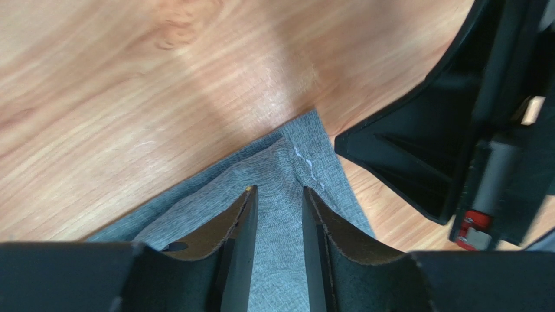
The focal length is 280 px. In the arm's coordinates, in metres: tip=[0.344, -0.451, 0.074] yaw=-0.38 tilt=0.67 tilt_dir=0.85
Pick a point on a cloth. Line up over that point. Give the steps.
Cloth: at (288, 161)
Spot straight below the gripper: (262, 168)
Gap right in the image: about 0.019 m
Gap up in the image: about 0.003 m
Image right, in the arm's axes = (cos(yaw), sin(yaw)) = (cos(-0.38), sin(-0.38)) = (0.929, -0.371)
Image up, in the arm's axes = (-sin(yaw), cos(yaw)) = (0.371, 0.929)
Move = gap right * image right + gap up * image up = 0.019 * (0.929, -0.371) + 0.003 * (0.371, 0.929) = (0.019, -0.004) m
Target = tip + move = (0.344, -0.451) + (0.019, -0.004) = (0.363, -0.455) m
Length of the move = sqrt(0.019^2 + (-0.004)^2) = 0.019 m
Lined up before moving (within 0.02 m)? 0.019 < 0.02, so yes
